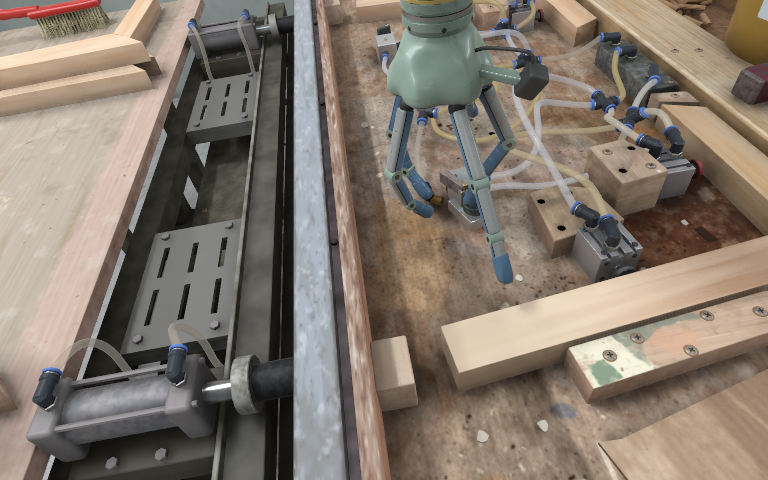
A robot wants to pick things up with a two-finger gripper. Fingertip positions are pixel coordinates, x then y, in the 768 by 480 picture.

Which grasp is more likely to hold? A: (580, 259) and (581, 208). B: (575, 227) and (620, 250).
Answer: A

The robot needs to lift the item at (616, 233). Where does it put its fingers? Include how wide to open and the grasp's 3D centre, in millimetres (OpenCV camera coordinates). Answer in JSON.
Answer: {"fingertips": [[562, 219], [635, 260]], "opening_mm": 84, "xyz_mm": [218, -1, 481]}

